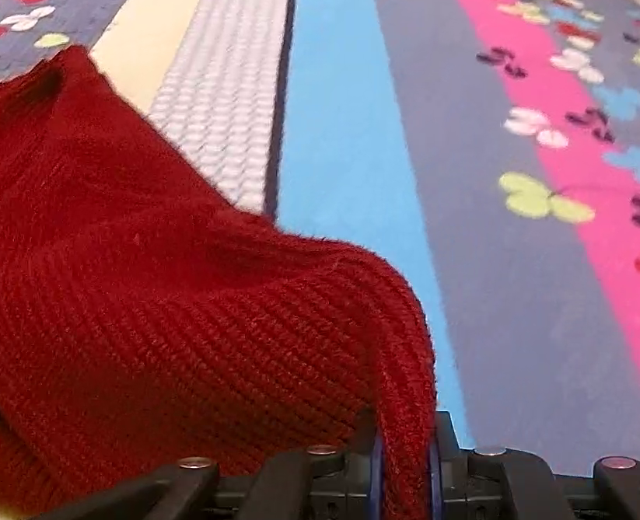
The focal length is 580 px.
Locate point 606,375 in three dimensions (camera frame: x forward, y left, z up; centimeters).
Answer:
(31.4, -17.0, -6.9)

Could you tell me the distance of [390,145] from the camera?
456 millimetres

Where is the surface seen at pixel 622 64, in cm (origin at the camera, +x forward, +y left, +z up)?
(65.9, -38.6, 26.3)

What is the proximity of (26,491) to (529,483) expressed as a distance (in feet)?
0.667

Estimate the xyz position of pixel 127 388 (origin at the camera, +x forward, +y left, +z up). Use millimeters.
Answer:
(184, 65, -41)

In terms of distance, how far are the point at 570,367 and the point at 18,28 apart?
0.657m

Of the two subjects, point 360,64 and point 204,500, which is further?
point 360,64

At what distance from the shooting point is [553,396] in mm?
302

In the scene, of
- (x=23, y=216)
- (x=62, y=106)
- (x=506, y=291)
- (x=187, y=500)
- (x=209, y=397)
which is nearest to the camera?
(x=187, y=500)

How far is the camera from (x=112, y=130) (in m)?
0.376

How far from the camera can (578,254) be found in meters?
0.391

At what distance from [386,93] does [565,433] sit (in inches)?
13.57

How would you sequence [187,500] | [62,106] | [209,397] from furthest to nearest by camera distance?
[62,106], [209,397], [187,500]

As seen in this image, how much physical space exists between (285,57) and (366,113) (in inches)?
4.75

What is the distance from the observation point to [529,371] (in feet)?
1.023

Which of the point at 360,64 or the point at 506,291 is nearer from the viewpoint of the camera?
the point at 506,291

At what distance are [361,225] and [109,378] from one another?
22.9 centimetres

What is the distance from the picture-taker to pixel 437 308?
1.118ft

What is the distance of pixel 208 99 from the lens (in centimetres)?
48.0

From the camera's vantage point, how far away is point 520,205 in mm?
423

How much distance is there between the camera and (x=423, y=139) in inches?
18.48

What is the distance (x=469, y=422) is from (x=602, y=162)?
323 millimetres

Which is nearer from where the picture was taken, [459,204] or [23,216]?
[23,216]
